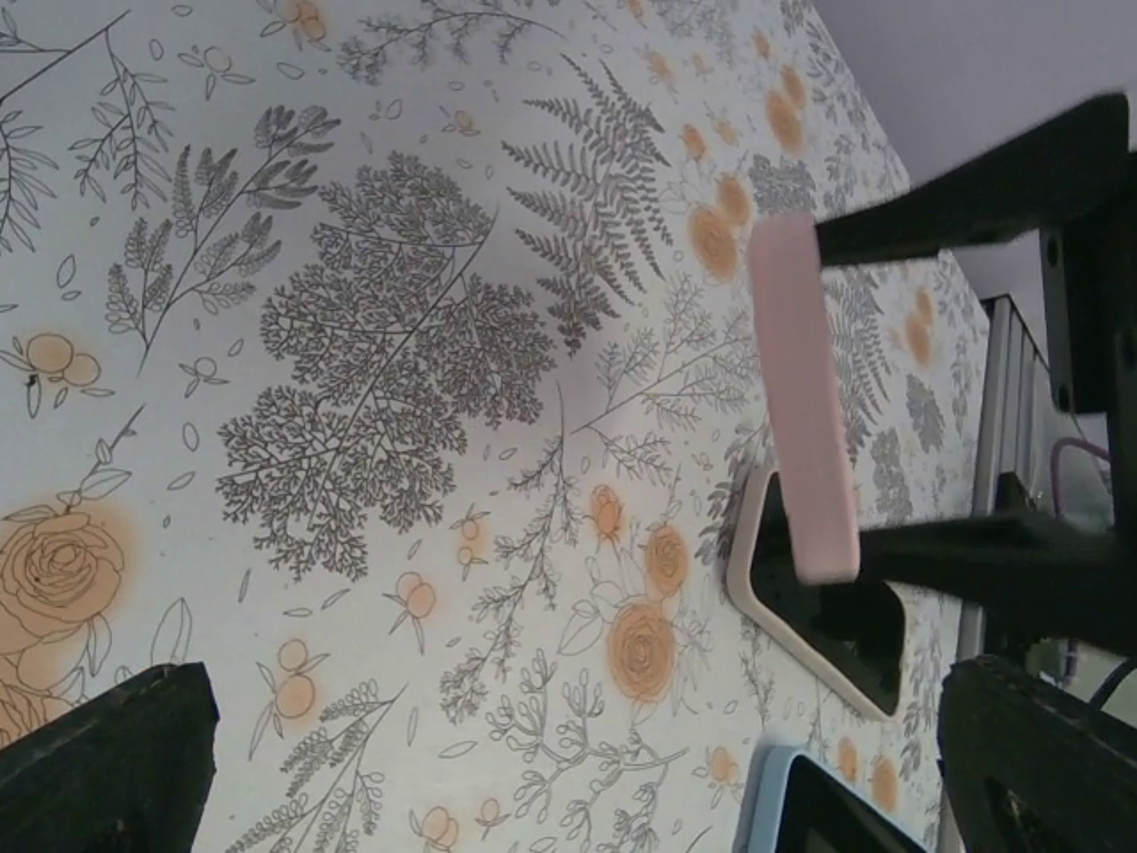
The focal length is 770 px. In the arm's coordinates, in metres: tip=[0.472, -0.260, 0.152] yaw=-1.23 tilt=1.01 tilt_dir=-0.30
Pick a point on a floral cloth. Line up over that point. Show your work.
Floral cloth: pixel (285, 391)
Spot straight below the gripper: (199, 688)
Offset right in the image ≈ 0.012 m
Offset up in the image ≈ 0.083 m
Image right, in the arm's axes = (cos(yaw), sin(yaw)) = (cos(-1.23), sin(-1.23)) = (0.334, -0.942)
Image up, in the arm's axes = (-sin(yaw), cos(yaw)) = (0.942, 0.334)
Move = offset right × image right + offset up × image up = 0.012 × (0.334, -0.942) + 0.083 × (0.942, 0.334) = (0.082, 0.016) m
New position = tip + move = (0.472, -0.260) + (0.082, 0.016) = (0.554, -0.244) m
Length of the move = √(0.082² + 0.016²) = 0.084 m
Lined up to begin with (within 0.02 m)? 0.084 ≥ 0.02, so no
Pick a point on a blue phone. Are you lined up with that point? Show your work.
Blue phone: pixel (812, 816)
Spot straight below the gripper: (199, 688)
Offset right in the image ≈ 0.268 m
Offset up in the image ≈ -0.058 m
Image right, in the arm's axes = (cos(yaw), sin(yaw)) = (cos(-1.23), sin(-1.23)) = (0.334, -0.942)
Image up, in the arm's axes = (-sin(yaw), cos(yaw)) = (0.942, 0.334)
Move = offset right × image right + offset up × image up = 0.268 × (0.334, -0.942) + (-0.058) × (0.942, 0.334) = (0.035, -0.272) m
New position = tip + move = (0.472, -0.260) + (0.035, -0.272) = (0.507, -0.532) m
Length of the move = √(0.035² + (-0.272)²) = 0.274 m
Lined up (within 0.02 m)? 0.274 ≥ 0.02, so no
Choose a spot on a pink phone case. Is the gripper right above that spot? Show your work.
Pink phone case: pixel (791, 329)
Spot straight below the gripper: (199, 688)
Offset right in the image ≈ 0.055 m
Offset up in the image ≈ 0.066 m
Image right, in the arm's axes = (cos(yaw), sin(yaw)) = (cos(-1.23), sin(-1.23)) = (0.334, -0.942)
Image up, in the arm's axes = (-sin(yaw), cos(yaw)) = (0.942, 0.334)
Move = offset right × image right + offset up × image up = 0.055 × (0.334, -0.942) + 0.066 × (0.942, 0.334) = (0.081, -0.030) m
New position = tip + move = (0.472, -0.260) + (0.081, -0.030) = (0.553, -0.290) m
Length of the move = √(0.081² + (-0.030)²) = 0.086 m
Lined up (within 0.02 m)? 0.086 ≥ 0.02, so no
